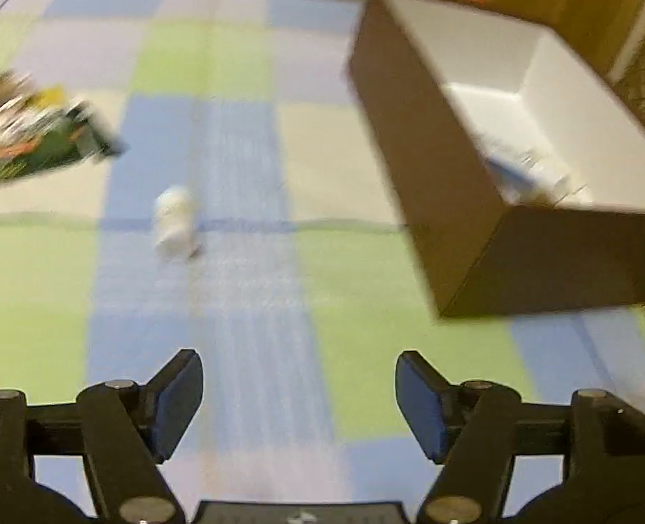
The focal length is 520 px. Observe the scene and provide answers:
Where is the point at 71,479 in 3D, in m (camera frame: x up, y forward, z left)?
(-0.113, 0.229, 0.127)

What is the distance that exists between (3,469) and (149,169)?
1.172 ft

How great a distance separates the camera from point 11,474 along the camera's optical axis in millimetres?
61

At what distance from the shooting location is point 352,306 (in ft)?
1.15

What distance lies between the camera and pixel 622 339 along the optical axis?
0.38 meters

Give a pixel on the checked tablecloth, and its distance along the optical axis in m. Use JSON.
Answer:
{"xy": [242, 334], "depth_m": 0.316}

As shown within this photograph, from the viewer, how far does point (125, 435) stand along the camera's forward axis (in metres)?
0.08

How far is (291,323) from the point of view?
0.33 meters

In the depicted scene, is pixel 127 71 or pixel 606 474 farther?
pixel 127 71

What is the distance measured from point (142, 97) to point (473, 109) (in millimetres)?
360

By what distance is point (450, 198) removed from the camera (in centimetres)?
33.4

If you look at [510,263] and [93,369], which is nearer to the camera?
[93,369]

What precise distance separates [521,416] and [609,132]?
47.9 centimetres

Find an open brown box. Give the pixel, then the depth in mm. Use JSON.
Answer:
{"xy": [460, 215], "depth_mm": 321}

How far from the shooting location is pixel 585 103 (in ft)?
1.62

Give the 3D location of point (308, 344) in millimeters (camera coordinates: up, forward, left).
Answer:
(-51, 322, 9)

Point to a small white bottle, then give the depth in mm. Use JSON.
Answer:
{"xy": [176, 222], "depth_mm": 333}

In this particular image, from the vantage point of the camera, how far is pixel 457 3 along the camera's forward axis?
505mm

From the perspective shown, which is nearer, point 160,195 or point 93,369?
point 93,369

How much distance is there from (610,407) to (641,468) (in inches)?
0.89

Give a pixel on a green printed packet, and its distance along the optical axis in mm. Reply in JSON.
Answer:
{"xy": [46, 134], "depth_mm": 357}
